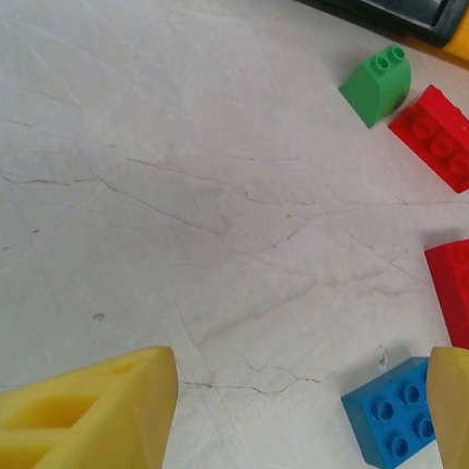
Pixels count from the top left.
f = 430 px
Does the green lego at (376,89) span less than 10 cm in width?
Yes.
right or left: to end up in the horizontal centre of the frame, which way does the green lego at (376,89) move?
left
